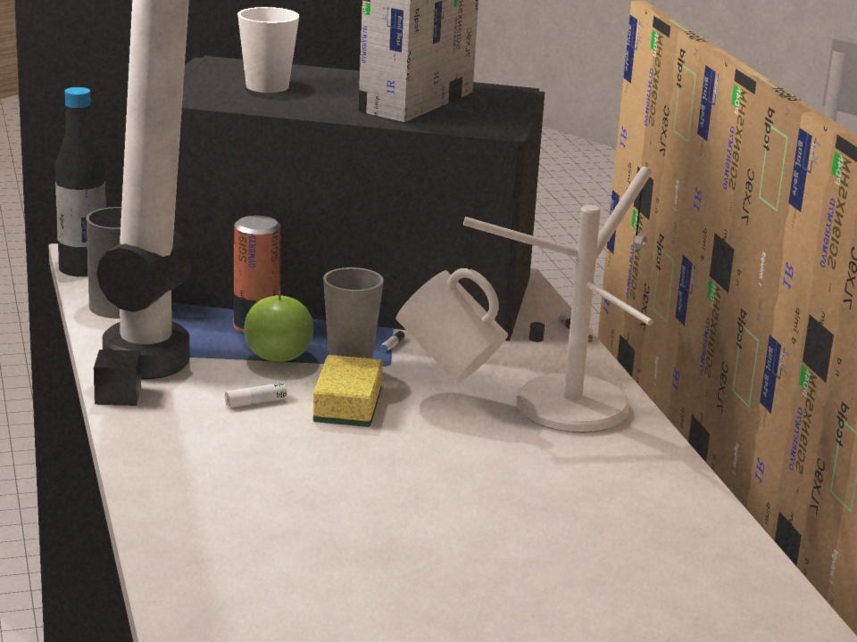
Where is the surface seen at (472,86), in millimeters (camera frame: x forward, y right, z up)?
(2114, 54, 286)

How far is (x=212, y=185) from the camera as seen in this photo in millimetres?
2035

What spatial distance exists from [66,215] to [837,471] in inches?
38.08

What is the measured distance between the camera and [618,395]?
190.3 centimetres

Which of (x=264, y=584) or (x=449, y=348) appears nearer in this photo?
(x=264, y=584)

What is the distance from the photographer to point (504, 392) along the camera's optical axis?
1927mm

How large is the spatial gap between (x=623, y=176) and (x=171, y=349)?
2.596ft

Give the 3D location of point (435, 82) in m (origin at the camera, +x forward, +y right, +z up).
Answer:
(2.032, 0.008, 0.279)

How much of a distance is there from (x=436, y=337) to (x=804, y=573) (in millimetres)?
521

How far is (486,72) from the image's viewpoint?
19.201 ft

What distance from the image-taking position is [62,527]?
2816 mm

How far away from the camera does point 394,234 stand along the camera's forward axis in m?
2.021

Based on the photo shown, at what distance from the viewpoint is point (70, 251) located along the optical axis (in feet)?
7.055

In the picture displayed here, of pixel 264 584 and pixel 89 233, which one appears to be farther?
pixel 89 233

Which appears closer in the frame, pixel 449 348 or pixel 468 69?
pixel 449 348

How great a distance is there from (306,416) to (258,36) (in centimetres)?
48.2

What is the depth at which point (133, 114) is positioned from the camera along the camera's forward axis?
1.806 metres
